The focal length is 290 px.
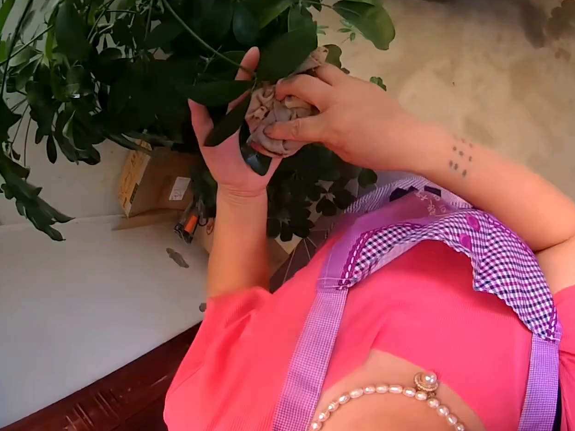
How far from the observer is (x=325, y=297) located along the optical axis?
20.2 centimetres

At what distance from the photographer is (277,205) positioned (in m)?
0.69

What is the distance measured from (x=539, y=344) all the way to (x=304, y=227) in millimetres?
664

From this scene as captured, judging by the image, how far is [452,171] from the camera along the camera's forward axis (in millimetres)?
213

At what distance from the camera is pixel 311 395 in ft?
0.49

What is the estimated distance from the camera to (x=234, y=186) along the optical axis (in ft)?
1.02

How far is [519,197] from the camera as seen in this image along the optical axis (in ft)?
0.63

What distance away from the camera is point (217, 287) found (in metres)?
0.36

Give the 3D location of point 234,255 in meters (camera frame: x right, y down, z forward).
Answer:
(-0.064, 0.048, 0.337)

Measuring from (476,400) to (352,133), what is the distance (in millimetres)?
225

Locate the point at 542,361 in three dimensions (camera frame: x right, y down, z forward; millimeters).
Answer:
(164, 107, 115)

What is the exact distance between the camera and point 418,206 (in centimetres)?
29.8

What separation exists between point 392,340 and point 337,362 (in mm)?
41

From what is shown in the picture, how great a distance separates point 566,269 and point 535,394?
0.424 feet

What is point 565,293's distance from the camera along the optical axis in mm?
142

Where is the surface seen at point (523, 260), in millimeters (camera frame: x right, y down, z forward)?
(196, 43, 177)
